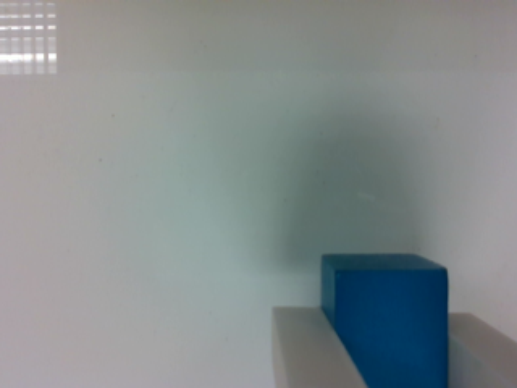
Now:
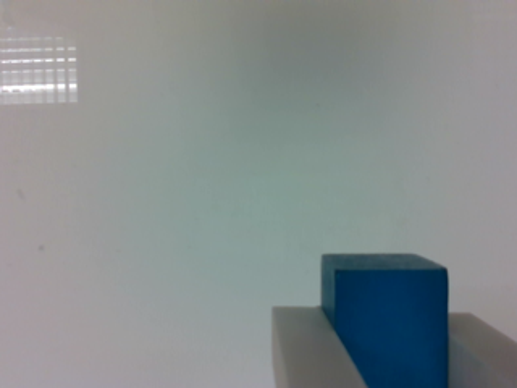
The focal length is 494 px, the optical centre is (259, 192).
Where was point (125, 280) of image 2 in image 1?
[2, 211]
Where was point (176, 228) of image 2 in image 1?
[83, 131]
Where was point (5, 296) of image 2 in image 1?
out of view
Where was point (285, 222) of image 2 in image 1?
[253, 124]
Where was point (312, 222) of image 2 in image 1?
[295, 124]
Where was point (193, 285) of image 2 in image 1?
[109, 220]
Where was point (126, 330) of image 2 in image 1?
[5, 288]
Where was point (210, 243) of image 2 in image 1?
[136, 155]
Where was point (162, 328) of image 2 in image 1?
[60, 286]
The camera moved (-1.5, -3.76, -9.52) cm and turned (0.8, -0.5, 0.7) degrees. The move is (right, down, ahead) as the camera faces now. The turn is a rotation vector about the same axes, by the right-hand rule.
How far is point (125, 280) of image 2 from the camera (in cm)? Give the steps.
Match in image 1: (2, 211)
Lens distortion: small
With the camera's turn undone = (2, 211) rotated by (-0.8, 0.5, -0.7) degrees = (8, 221)
Shift in x = 8 - 125 = -117 px
Pixels from centre = 8 - 259 = -251 px
Depth = (focal length × move right - pixels from centre × move ahead) / shift = (494 × (-1.5) - (-251) × (-9.52)) / (-117) = (-741 - 2389.52) / (-117) = -3130.52 / (-117) = 26.8 cm
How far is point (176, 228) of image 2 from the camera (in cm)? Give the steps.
Match in image 1: (83, 131)
Lens distortion: small
With the camera's turn undone = (83, 131) rotated by (-0.8, 0.5, -0.7) degrees = (87, 140)
Shift in x = 87 - 176 = -89 px
Pixels from centre = 87 - 259 = -172 px
Depth = (focal length × move right - pixels from centre × move ahead) / shift = (494 × (-1.5) - (-172) × (-9.52)) / (-89) = (-741 - 1637.44) / (-89) = -2378.44 / (-89) = 26.7 cm
